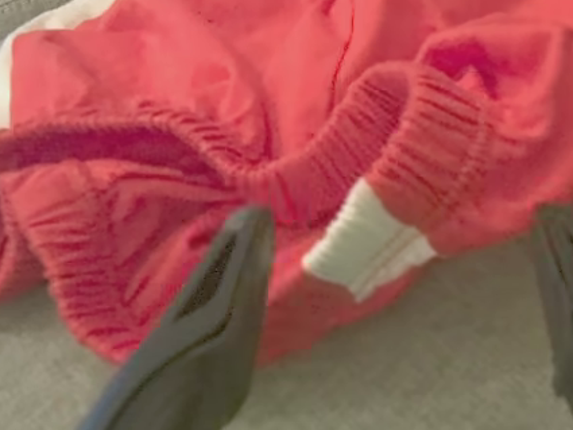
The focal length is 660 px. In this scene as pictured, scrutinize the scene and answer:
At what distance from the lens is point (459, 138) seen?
12.1 centimetres

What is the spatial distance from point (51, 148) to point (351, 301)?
0.269ft

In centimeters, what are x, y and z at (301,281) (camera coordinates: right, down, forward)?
(0.3, 1.3, 12.9)

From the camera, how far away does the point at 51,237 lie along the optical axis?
0.493ft

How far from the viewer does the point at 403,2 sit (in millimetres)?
179

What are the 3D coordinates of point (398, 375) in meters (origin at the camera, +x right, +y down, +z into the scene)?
(0.024, 0.034, 0.140)

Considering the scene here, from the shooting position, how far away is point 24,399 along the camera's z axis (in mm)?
161

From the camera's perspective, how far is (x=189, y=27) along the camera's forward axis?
219 millimetres

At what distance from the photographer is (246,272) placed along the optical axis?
93 mm

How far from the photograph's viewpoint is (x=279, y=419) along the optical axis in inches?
5.56

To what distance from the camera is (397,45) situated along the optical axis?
174 millimetres

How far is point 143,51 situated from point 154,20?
0.58 inches

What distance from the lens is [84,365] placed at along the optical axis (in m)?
0.163

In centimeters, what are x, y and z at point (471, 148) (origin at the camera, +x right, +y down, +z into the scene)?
(3.5, -1.3, 12.1)

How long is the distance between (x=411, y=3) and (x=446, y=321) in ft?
0.297
